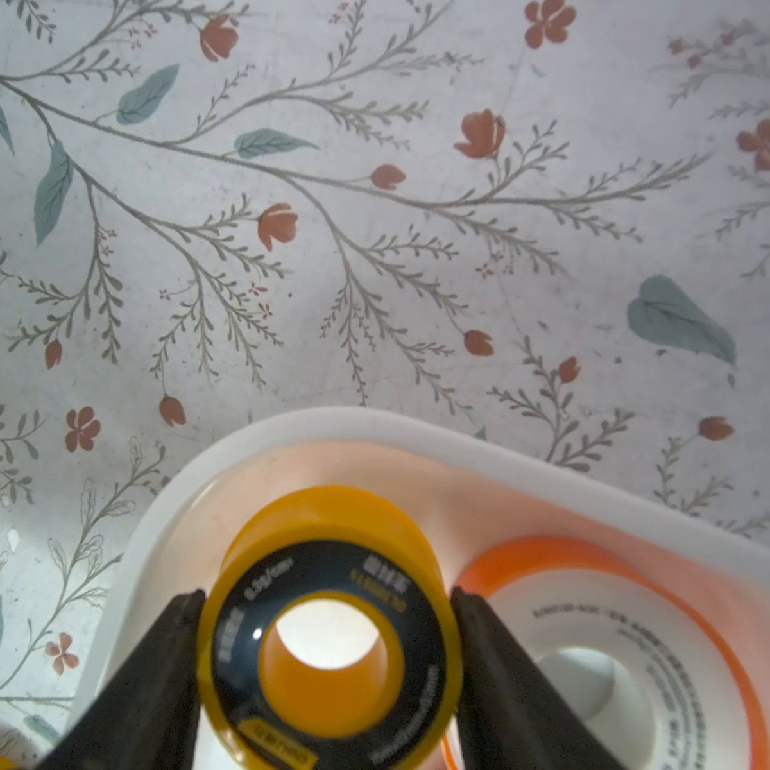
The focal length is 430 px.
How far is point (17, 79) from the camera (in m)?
0.185
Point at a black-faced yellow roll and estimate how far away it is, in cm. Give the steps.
Position in the image: (328, 543)
Edges: (199, 628), (457, 628)
Size in pixels = 457 − 199 = 258 px
Actual size ≈ 4.9 cm
Distance = focal length × actual size ÷ size in pixels = 430 × 4.9 ÷ 258 = 8.2 cm
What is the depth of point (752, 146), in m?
0.128
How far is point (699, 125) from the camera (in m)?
0.132
